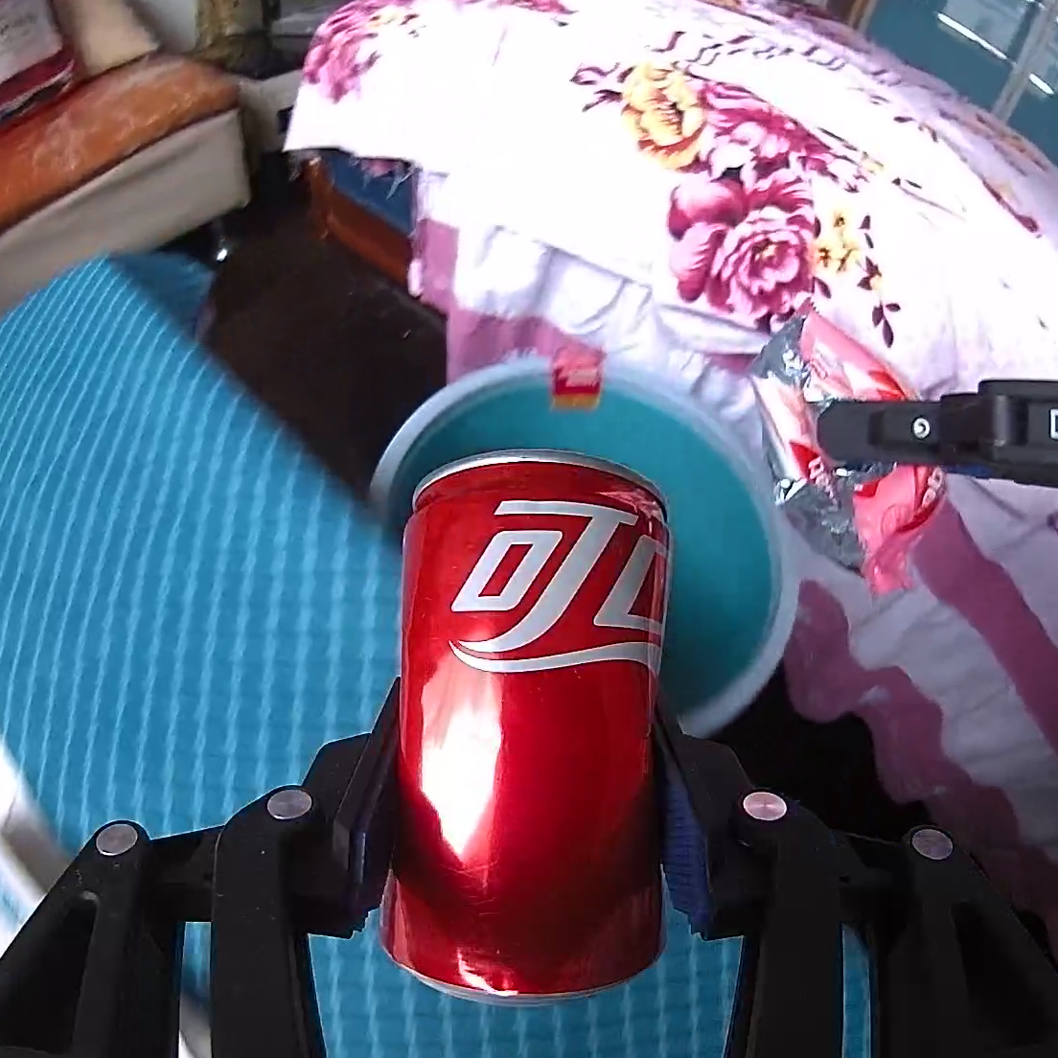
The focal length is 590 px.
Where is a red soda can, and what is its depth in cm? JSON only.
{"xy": [530, 694], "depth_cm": 9.3}
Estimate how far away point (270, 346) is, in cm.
96.5
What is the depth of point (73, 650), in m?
0.186
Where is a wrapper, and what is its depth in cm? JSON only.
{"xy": [796, 401], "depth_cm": 16.9}
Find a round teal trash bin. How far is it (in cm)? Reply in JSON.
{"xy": [722, 521], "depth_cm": 37.3}
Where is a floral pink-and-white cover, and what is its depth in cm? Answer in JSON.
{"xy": [779, 195], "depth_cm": 31.6}
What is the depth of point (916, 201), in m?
0.308
